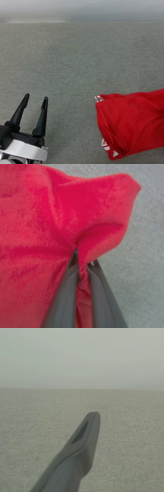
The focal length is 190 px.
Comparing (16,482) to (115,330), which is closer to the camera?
(16,482)

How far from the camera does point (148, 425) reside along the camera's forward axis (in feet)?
0.998

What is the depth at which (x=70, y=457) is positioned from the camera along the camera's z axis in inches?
3.16

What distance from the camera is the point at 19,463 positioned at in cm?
25.8

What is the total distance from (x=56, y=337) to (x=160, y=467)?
468 millimetres

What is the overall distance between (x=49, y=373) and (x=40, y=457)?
0.406 metres

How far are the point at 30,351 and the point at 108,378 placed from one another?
0.767 ft

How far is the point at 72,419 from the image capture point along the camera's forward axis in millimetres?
331

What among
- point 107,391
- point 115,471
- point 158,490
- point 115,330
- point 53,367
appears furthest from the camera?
point 53,367

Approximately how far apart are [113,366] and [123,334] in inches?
4.03

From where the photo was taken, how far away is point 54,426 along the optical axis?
31.5 cm

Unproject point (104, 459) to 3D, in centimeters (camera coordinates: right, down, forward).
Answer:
(2.8, 6.3, 25.1)

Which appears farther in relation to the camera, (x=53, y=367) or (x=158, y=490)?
(x=53, y=367)

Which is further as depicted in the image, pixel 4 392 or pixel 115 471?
pixel 4 392

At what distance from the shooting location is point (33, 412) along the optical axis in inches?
14.01

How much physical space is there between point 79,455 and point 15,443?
224 mm

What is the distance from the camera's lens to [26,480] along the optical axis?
237 millimetres

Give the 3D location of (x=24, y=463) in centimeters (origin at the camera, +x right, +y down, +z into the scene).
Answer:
(-6.4, 6.3, 25.7)

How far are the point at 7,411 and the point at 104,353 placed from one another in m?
0.334

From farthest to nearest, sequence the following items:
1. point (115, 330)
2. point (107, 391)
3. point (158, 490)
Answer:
point (115, 330)
point (107, 391)
point (158, 490)

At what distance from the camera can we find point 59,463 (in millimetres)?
78

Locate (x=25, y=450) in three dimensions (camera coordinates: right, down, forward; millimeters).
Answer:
(-69, 50, 277)

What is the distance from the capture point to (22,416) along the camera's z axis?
0.346 metres
